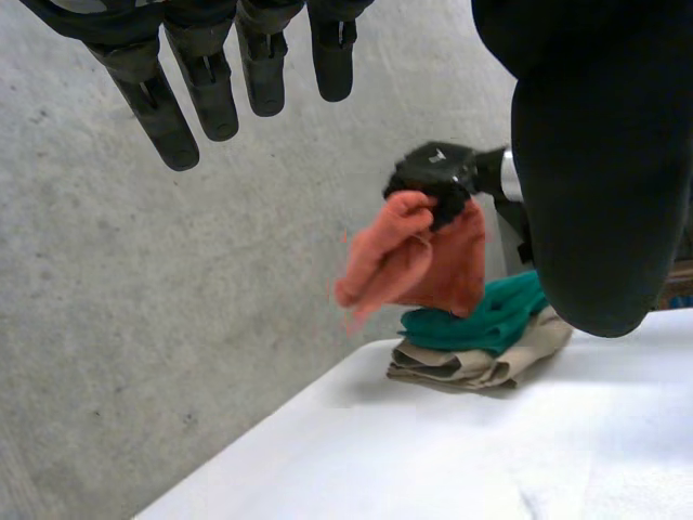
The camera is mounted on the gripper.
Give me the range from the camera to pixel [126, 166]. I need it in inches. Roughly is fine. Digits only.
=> 26
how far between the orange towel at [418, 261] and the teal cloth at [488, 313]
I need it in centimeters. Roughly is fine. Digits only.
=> 14
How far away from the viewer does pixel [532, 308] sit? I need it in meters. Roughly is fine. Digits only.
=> 0.62
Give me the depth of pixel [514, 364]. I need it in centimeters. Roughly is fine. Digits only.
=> 52
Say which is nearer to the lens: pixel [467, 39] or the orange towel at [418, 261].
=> orange towel at [418, 261]
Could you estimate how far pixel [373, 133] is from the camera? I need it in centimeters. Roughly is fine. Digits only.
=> 118
